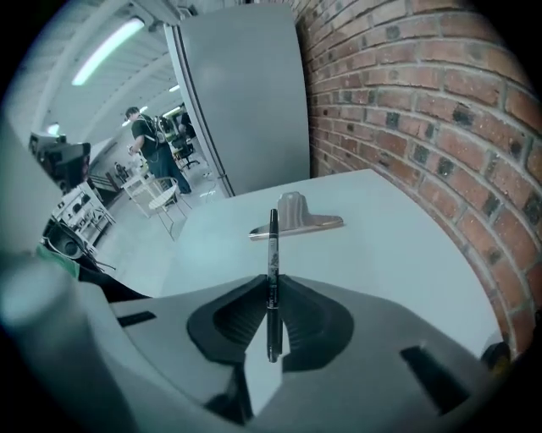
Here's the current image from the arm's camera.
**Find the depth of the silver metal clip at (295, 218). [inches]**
approximately 9 inches

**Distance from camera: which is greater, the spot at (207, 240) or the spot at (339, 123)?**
the spot at (339, 123)

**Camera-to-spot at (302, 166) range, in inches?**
approximately 29 inches

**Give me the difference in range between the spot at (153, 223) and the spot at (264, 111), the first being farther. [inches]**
approximately 54 inches

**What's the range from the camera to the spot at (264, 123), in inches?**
approximately 21 inches

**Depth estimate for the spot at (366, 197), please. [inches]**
approximately 11 inches

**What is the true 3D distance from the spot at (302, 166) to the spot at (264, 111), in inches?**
approximately 14 inches

